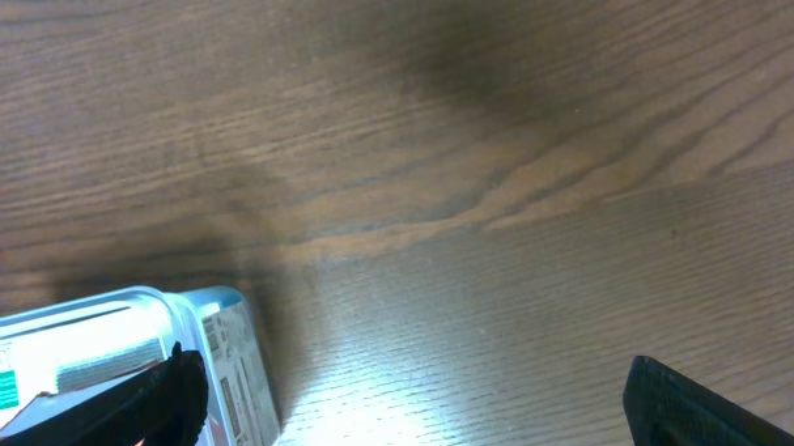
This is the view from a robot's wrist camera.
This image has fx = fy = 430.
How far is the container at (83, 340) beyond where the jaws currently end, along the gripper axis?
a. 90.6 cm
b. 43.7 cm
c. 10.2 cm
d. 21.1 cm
c. 10.2 cm
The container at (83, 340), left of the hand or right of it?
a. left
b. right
a. left
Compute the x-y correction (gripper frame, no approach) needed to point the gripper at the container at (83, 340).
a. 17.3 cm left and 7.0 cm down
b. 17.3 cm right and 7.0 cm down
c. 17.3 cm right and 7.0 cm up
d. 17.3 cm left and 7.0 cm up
a. 17.3 cm left and 7.0 cm down
